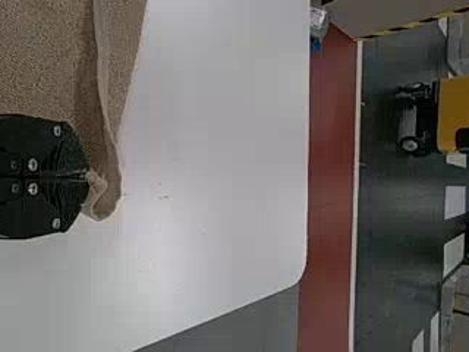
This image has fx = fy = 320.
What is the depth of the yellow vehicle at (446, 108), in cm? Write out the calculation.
True size ≈ 71.8 cm
Edges: (445, 80), (449, 152)
Apparent size = √((449 − 445)² + (152 − 80)²) = 72 px
Depth = focal length × true size / apparent size = 320 × 71.8 / 72 = 319.1 cm
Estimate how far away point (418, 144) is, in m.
3.290
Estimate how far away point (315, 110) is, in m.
2.174
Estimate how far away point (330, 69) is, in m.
2.320
